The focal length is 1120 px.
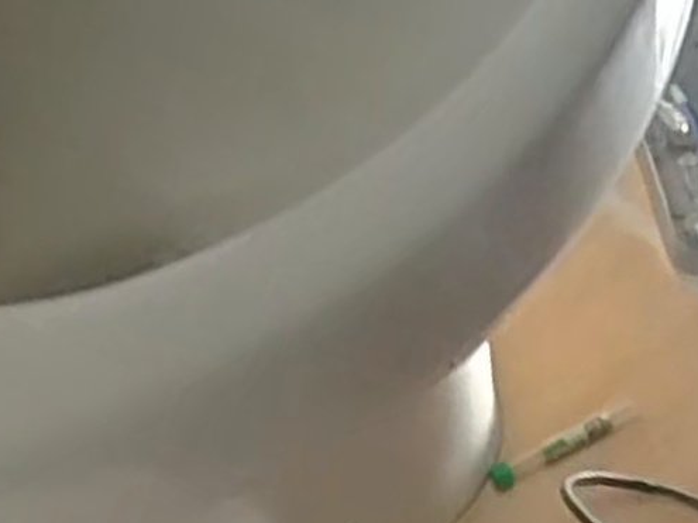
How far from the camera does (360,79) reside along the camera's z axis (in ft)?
1.914

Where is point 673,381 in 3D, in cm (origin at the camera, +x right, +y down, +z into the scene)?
(20.9, 7.6, 72.4)

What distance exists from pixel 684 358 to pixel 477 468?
0.503ft

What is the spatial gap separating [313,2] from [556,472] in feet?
1.102

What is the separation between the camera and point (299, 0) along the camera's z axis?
1.862ft

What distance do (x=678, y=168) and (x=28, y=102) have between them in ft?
1.552

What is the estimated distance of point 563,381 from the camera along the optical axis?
0.722 m

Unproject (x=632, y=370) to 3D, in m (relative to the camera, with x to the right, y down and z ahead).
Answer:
(0.183, 0.069, 0.725)

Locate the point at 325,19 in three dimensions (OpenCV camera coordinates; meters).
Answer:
(-0.012, -0.125, 0.570)

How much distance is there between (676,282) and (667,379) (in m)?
0.072

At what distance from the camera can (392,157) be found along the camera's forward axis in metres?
0.339

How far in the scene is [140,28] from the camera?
0.577m

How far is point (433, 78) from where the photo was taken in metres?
0.573

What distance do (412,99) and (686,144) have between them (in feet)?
1.083

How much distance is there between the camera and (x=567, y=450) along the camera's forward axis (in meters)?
0.717

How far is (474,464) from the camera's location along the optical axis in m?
0.701

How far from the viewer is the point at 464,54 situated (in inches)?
22.14
